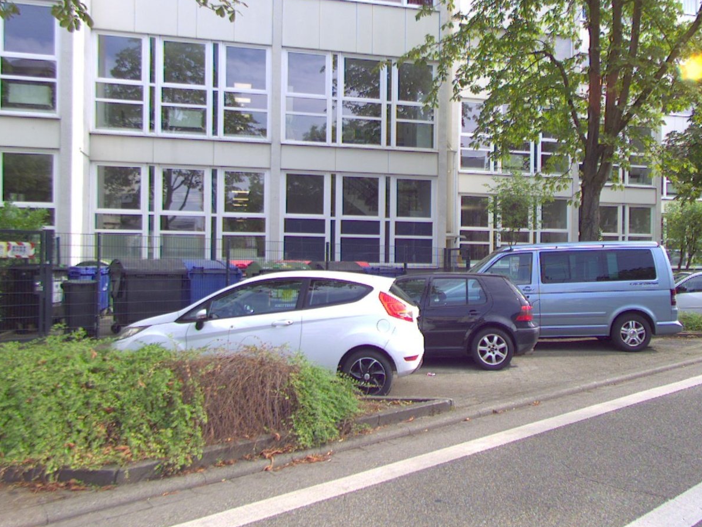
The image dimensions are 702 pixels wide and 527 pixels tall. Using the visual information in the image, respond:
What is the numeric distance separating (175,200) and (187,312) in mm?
16461

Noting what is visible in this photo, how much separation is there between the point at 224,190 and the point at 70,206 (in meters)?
5.87

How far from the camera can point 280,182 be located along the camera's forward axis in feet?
59.4

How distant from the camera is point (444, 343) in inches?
341

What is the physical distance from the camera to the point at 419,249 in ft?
62.6

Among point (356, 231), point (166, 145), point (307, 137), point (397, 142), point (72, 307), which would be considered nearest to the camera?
point (72, 307)

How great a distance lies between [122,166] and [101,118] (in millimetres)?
1549

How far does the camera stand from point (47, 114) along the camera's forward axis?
15298mm

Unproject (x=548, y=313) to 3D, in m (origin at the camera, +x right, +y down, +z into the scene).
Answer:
(3.62, 0.87, 10.52)

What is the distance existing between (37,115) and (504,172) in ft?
54.5

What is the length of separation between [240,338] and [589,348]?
678 centimetres

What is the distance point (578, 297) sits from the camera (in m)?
10.5

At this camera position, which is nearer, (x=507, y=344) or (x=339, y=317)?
(x=339, y=317)

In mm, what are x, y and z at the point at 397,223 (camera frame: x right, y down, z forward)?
(1557, -1261, 18966)

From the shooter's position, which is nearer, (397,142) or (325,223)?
(325,223)

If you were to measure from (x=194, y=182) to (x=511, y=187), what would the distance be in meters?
12.7

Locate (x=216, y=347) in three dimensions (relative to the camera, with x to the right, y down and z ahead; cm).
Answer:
(-150, 89, 656)

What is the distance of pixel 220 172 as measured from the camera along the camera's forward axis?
17856 mm

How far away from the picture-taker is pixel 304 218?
18365 mm

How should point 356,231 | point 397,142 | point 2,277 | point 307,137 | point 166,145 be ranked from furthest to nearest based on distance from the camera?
point 307,137 > point 397,142 > point 356,231 > point 166,145 > point 2,277

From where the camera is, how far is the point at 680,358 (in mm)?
9177

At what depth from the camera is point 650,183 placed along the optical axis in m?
26.9

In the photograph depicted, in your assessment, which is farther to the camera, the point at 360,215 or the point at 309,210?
the point at 309,210
